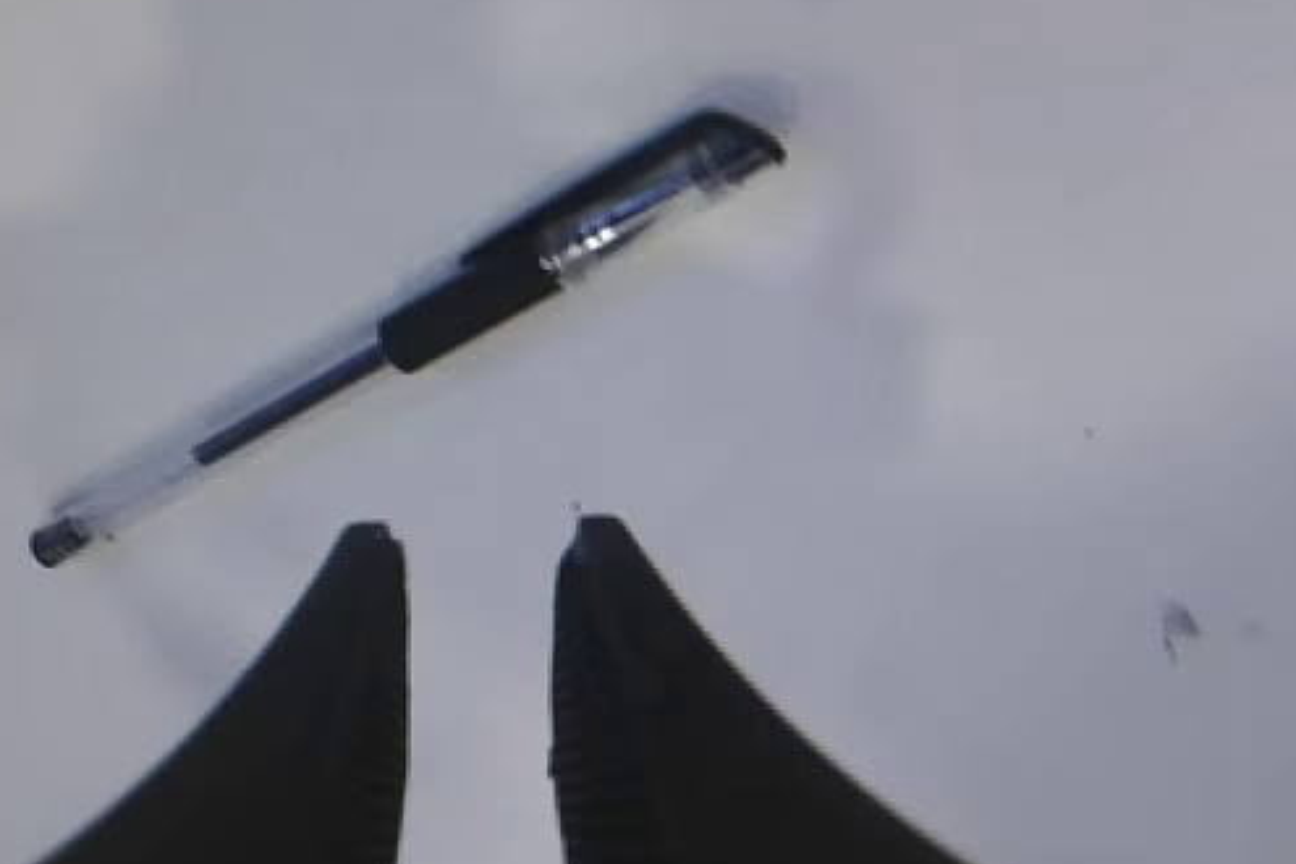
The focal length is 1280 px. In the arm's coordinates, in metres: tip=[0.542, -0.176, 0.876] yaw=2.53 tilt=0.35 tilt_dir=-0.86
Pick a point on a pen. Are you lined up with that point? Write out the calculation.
Pen: at (713, 153)
Spot straight below the gripper: (642, 279)
Gap right in the image ≈ 0.010 m
Gap up in the image ≈ 0.022 m
Image right, in the arm's axes = (cos(yaw), sin(yaw)) = (cos(2.53), sin(2.53)) = (-0.819, 0.574)
Image up, in the arm's axes = (-sin(yaw), cos(yaw)) = (-0.574, -0.819)
Move = gap right * image right + gap up * image up = 0.010 * (-0.819, 0.574) + 0.022 * (-0.574, -0.819) = (-0.021, -0.012) m
Goal = tip + move = (0.542, -0.176) + (-0.021, -0.012) = (0.521, -0.188) m
Distance to move = sqrt((-0.021)^2 + (-0.012)^2) = 0.024 m
Lined up (within 0.02 m)? 0.024 >= 0.02, so no
